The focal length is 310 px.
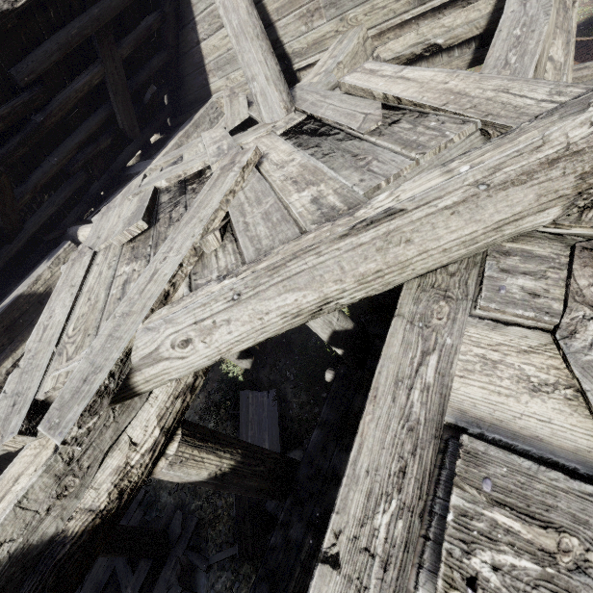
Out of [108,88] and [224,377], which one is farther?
[224,377]

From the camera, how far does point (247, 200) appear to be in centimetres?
237

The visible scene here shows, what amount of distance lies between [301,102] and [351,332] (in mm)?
3395

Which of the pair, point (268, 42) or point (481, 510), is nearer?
point (481, 510)

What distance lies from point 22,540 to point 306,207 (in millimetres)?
2964

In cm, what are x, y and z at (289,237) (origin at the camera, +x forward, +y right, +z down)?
(183, -4, -35)

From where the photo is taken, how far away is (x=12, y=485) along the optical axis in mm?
2190

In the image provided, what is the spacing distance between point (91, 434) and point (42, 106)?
5412mm

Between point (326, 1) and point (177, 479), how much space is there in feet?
23.0

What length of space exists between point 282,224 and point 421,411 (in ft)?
4.27

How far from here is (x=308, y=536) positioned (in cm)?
380

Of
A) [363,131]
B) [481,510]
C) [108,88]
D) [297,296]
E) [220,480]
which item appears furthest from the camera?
[108,88]

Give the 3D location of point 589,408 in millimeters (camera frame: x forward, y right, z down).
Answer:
(992, 950, 363)

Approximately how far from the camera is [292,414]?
7.95 metres

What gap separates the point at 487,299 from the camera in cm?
128

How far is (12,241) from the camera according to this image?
18.4ft

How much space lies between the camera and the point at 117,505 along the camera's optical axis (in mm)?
2519

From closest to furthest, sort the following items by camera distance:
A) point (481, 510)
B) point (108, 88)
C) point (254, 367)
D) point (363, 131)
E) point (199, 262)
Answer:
point (481, 510) < point (199, 262) < point (363, 131) < point (108, 88) < point (254, 367)

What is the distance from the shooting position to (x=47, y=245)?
6512mm

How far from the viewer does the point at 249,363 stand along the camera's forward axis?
30.4 ft

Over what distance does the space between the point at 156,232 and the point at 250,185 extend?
1.16 m

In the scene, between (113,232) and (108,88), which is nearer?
(113,232)

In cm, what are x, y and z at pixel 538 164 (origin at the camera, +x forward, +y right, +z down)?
(115, 91, -50)
